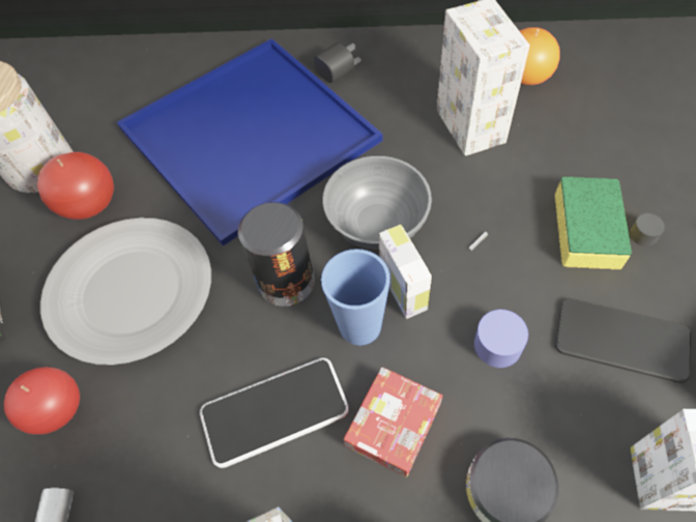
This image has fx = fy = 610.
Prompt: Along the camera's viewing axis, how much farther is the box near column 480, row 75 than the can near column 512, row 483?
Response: 5.1 inches

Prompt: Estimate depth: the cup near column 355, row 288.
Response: 26.4 inches

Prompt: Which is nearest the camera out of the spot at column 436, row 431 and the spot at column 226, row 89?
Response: the spot at column 436, row 431

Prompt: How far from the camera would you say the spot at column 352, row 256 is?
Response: 24.5 inches

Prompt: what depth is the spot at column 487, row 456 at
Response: 22.9 inches

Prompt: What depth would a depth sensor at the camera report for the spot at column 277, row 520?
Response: 15.9 inches

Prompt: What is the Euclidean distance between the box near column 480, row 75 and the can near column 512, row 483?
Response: 17.6 inches

